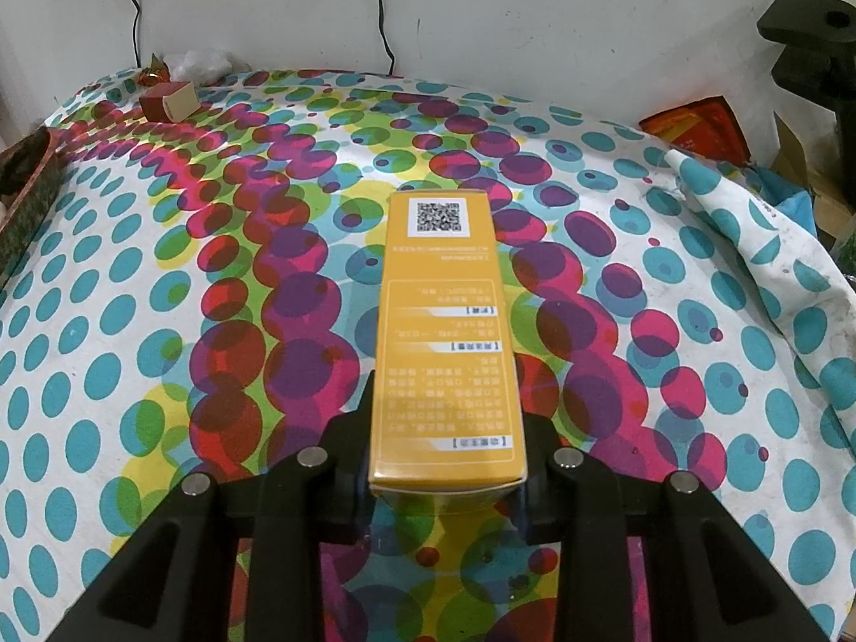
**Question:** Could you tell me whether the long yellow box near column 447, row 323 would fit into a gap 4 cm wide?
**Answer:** Yes

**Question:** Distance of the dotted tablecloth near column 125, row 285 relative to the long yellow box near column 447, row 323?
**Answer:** Straight-line distance, the long yellow box near column 447, row 323 to the dotted tablecloth: 17.7 cm.

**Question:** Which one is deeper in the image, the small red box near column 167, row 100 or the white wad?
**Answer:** As for the white wad and the small red box near column 167, row 100, the farther away is the white wad.

